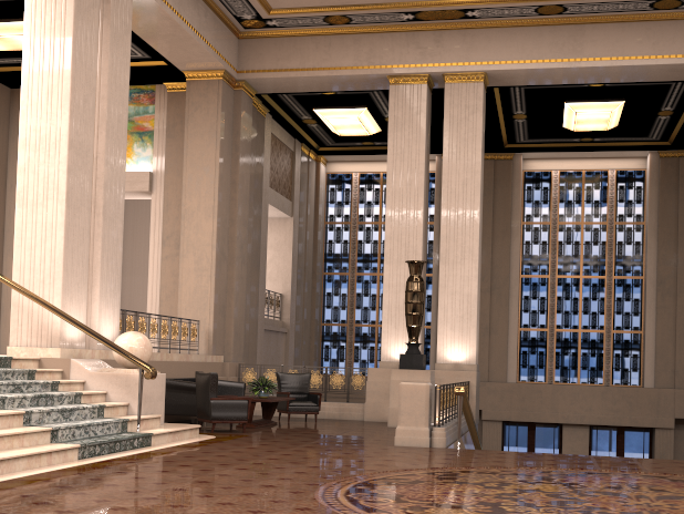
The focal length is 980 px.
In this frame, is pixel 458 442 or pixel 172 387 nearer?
pixel 458 442

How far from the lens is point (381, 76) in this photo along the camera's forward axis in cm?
1839

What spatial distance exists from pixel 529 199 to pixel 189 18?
11484 millimetres

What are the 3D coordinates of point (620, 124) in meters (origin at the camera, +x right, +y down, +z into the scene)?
(6.17, -2.91, 22.03)

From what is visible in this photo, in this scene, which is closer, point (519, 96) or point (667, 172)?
point (519, 96)

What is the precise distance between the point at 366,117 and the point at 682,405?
9.86m

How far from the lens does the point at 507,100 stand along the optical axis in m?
20.3

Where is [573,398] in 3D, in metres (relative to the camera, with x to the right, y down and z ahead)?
(5.52, 3.36, 23.13)

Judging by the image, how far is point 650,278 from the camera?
925 inches

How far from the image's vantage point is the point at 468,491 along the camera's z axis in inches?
316

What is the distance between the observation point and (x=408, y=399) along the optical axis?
40.3 ft

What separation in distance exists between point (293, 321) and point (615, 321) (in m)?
7.93

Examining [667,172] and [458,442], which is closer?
[458,442]

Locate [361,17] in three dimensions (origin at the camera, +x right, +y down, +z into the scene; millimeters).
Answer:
(343, -4273, 17852)

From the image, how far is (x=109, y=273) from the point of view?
1351 centimetres

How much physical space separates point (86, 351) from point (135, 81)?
7.90 metres

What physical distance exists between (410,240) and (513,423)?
797cm

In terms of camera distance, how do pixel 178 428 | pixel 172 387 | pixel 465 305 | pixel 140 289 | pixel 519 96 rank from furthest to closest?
1. pixel 140 289
2. pixel 519 96
3. pixel 465 305
4. pixel 172 387
5. pixel 178 428

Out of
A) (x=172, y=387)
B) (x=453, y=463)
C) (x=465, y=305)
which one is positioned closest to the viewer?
(x=453, y=463)

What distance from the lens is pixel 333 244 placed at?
25.8 meters

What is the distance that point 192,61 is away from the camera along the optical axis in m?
17.8

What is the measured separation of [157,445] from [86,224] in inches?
134

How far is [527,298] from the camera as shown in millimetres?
24603
